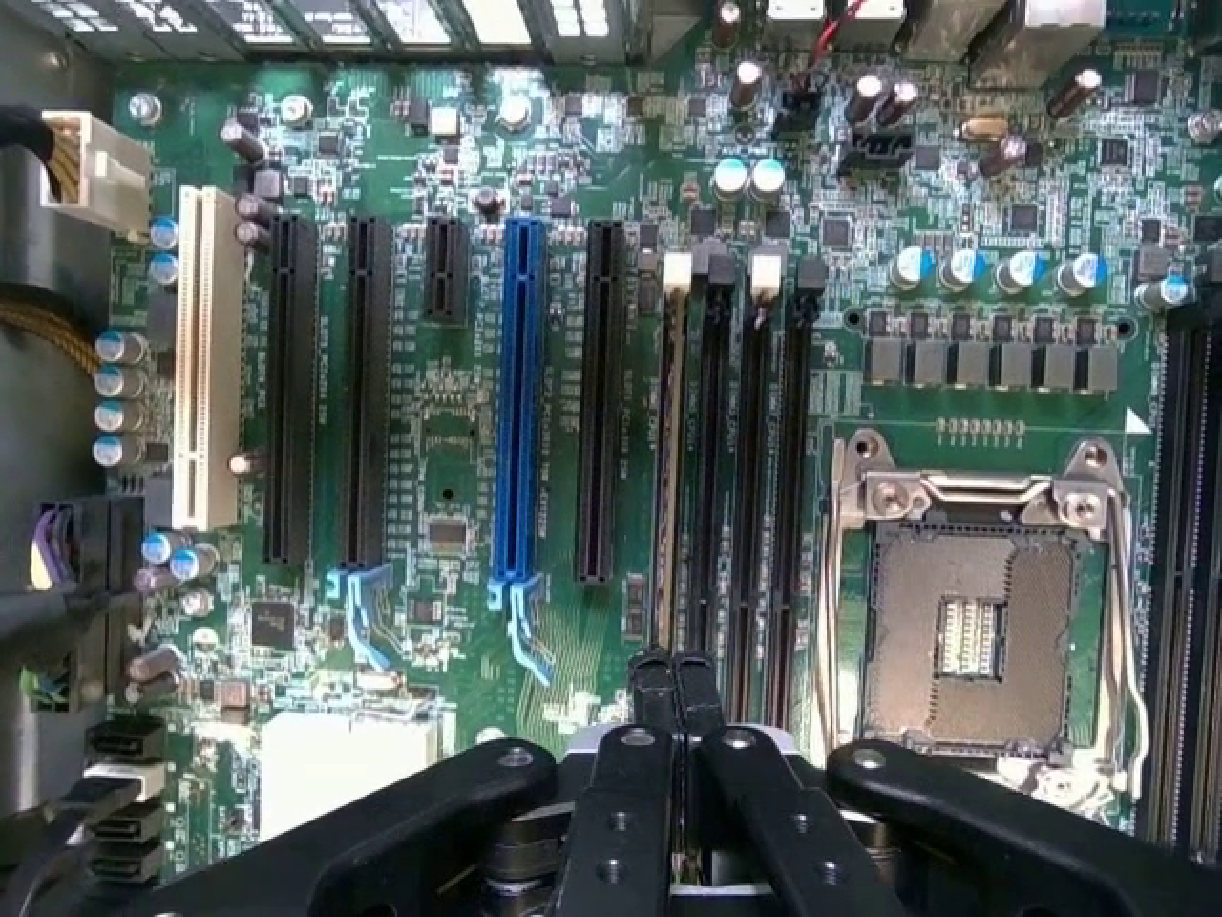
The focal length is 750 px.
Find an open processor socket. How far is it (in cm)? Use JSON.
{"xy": [974, 633], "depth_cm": 18.8}
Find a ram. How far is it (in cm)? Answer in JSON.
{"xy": [669, 480], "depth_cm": 19.1}
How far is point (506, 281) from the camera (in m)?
0.19
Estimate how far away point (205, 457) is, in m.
0.19
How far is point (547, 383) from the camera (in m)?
0.20
